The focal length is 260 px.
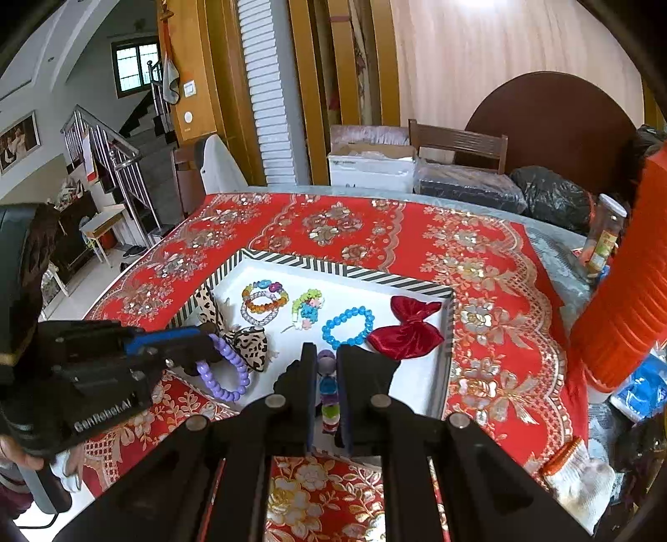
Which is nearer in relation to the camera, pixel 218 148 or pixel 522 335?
pixel 522 335

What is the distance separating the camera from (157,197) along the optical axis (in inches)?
87.72

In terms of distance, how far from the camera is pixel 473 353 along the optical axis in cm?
25.9

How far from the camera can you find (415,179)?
629 millimetres

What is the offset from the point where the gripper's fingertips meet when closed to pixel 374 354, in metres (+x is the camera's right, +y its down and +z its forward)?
(0.050, 0.032, 0.111)

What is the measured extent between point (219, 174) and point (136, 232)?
1748 millimetres

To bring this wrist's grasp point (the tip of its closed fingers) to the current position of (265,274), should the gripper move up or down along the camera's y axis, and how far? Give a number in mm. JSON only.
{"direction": "up", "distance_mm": 53}

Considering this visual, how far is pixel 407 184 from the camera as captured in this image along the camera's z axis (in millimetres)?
651

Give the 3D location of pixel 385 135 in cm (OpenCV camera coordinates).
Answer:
(25.4, -59.7, 87.0)

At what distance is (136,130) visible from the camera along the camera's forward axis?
9.112 feet

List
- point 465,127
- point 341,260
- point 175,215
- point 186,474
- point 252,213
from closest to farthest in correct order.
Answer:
point 186,474, point 341,260, point 252,213, point 465,127, point 175,215

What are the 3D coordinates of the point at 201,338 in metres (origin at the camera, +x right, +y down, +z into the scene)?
(-0.081, 0.036, 0.155)

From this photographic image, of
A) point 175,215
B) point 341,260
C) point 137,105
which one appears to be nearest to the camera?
point 341,260

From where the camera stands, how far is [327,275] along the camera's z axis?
0.36 metres

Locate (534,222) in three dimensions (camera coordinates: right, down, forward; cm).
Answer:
(55.3, -16.4, 47.9)

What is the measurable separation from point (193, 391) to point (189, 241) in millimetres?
395

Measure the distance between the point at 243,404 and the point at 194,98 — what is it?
1406mm

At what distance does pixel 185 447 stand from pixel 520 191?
0.82 metres

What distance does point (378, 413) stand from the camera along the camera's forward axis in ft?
0.24

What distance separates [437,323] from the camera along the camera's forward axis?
0.30 meters

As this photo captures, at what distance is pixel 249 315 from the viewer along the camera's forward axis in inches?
12.98

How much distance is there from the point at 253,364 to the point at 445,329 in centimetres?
22.1

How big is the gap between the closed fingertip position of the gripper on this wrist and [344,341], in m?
0.17

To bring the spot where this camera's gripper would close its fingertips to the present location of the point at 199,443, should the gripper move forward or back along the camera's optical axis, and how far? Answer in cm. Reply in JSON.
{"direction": "back", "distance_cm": 7.3}

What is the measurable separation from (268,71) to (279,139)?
14.27 inches

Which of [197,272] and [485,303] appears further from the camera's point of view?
[197,272]

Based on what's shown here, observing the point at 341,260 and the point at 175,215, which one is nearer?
the point at 341,260
